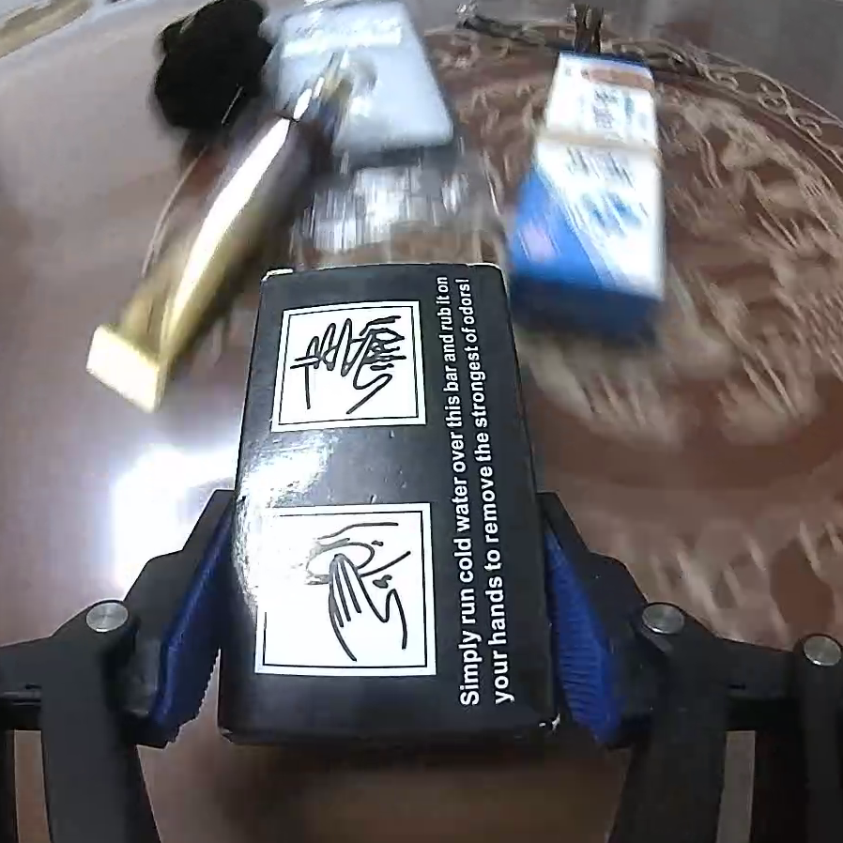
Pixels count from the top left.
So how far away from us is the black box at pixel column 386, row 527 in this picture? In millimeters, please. 97 millimeters.
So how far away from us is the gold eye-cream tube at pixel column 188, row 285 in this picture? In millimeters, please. 177 millimeters.
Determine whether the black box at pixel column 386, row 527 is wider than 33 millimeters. Yes
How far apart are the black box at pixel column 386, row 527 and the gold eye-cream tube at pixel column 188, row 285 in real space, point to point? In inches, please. ~4.5 inches
